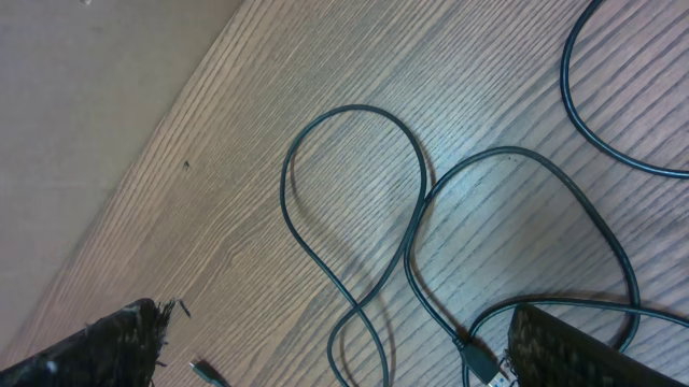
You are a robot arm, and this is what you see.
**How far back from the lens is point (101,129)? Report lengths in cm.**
34.6cm

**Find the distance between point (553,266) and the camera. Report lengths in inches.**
9.2in

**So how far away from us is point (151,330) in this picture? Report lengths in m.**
0.090m

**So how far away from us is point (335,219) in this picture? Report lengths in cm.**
29.9cm

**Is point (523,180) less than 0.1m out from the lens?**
No

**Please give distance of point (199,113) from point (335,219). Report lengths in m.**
0.187m

